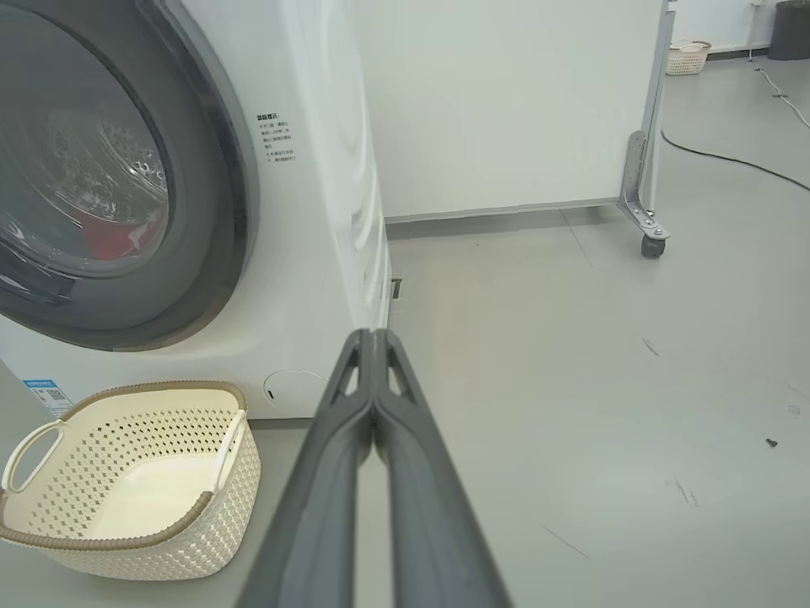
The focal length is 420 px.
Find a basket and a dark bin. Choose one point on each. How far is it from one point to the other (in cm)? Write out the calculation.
Basket: at (132, 503), depth ≈ 63.3 cm
Dark bin: at (789, 26), depth ≈ 200.9 cm
Difference across the image ≈ 317.4 cm
Depth difference = 200.9 - 63.3 = 137.6 cm
Distance = √(difference across the image² + depth difference²) = √(317.4² + 137.6²) = 345.9 cm
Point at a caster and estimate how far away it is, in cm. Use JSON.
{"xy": [650, 246], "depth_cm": 91.5}
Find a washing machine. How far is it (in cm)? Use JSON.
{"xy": [110, 153], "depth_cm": 49.5}
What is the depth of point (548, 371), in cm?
72.2
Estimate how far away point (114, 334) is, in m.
0.541
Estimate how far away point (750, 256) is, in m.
0.880
